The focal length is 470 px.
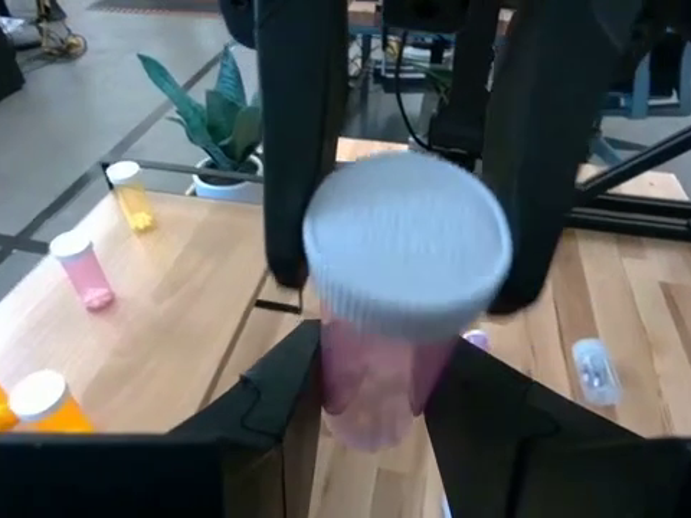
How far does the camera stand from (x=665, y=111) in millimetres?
2130

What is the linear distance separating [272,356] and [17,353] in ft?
1.109

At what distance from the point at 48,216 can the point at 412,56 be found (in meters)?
2.133

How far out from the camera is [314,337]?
0.093 m

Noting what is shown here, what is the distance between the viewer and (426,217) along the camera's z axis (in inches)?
2.72

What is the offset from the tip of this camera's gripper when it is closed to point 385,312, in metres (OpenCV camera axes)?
(-0.002, -0.013, -0.048)

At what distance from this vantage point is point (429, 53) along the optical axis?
275.6 cm

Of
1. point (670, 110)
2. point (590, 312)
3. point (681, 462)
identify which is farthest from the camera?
point (670, 110)

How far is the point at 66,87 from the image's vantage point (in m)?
3.101

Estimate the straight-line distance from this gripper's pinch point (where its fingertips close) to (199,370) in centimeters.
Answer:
24.5

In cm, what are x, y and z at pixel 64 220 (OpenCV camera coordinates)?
(-126.9, -17.2, 206.1)

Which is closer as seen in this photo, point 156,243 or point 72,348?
point 72,348

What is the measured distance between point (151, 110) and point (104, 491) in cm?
320.7

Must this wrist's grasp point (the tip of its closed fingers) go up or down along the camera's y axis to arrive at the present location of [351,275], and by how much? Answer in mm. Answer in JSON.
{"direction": "up", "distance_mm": 18}

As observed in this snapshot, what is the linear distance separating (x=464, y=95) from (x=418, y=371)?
587 mm

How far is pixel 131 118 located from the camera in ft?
9.113

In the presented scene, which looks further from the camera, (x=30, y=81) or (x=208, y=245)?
(x=30, y=81)

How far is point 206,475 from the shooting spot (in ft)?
0.113

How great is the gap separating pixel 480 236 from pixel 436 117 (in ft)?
2.006

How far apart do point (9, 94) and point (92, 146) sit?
3.258ft

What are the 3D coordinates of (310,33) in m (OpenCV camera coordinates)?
(-0.005, -0.033, 0.067)

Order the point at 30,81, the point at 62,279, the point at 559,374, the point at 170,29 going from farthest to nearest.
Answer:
the point at 170,29, the point at 30,81, the point at 559,374, the point at 62,279

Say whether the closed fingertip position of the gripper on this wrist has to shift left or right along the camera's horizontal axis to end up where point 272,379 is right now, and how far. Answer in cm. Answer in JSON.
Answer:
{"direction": "left", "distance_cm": 1.9}

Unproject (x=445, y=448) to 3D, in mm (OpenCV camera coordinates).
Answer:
(18, 35, 86)

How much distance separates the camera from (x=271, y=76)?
0.228 ft

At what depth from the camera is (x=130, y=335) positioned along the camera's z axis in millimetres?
342

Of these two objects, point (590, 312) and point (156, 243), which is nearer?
point (156, 243)
